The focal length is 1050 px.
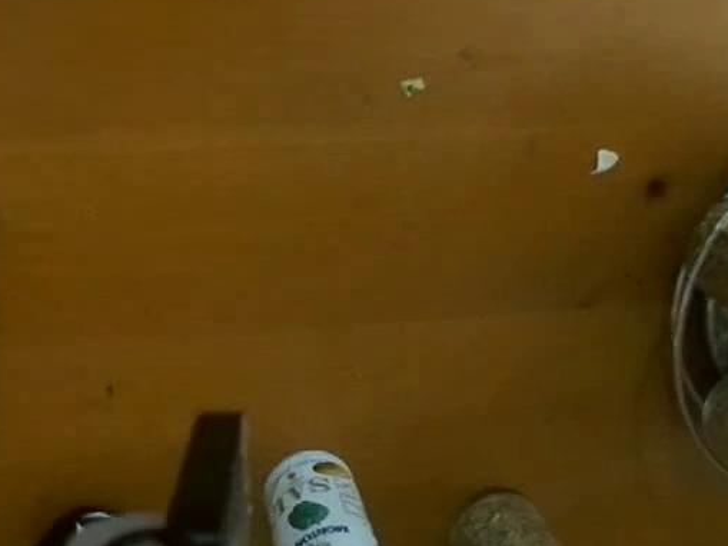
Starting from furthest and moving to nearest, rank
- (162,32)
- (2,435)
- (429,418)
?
1. (429,418)
2. (2,435)
3. (162,32)

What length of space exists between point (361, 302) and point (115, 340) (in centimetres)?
9.9

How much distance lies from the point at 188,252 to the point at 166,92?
6.2 centimetres

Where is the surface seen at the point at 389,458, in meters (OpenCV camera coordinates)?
(0.011, 0.081, 0.453)

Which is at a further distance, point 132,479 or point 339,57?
point 132,479

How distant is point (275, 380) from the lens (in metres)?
0.430

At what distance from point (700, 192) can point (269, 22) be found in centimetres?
19.3

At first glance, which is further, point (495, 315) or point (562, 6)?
point (495, 315)

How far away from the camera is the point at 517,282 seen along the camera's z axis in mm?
440

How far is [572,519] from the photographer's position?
0.482 metres

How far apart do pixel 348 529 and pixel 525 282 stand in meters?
0.129

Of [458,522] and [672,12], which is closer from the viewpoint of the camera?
[672,12]

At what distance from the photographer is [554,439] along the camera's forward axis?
0.467 meters

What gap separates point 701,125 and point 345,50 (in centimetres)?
15.2

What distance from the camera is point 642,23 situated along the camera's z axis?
0.416 metres

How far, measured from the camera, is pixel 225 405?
42.9 centimetres

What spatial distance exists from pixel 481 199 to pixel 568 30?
0.237 feet

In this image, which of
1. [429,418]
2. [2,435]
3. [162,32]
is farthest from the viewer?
[429,418]

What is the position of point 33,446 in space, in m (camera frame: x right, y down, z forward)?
(-0.133, 0.070, 0.417)

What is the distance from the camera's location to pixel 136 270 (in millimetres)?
403

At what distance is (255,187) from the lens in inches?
15.86

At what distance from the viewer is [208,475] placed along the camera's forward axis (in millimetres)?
135

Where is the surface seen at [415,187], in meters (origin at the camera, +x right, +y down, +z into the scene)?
(0.020, -0.033, 0.417)
